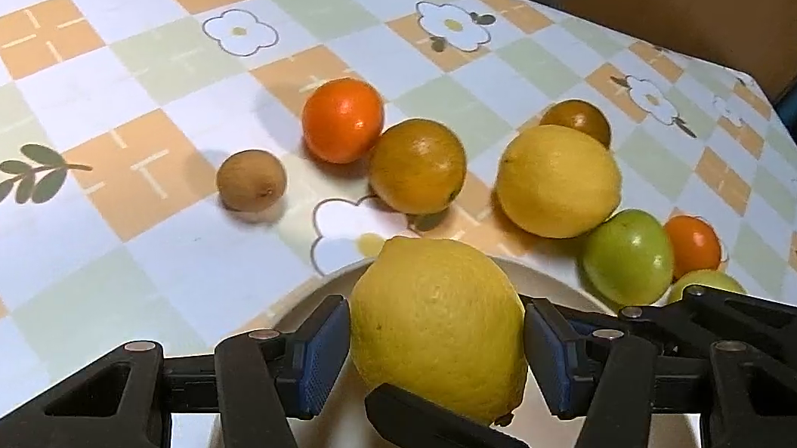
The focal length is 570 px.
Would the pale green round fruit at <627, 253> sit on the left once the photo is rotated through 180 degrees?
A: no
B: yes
B: yes

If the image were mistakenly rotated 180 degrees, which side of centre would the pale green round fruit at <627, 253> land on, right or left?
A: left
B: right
A: left

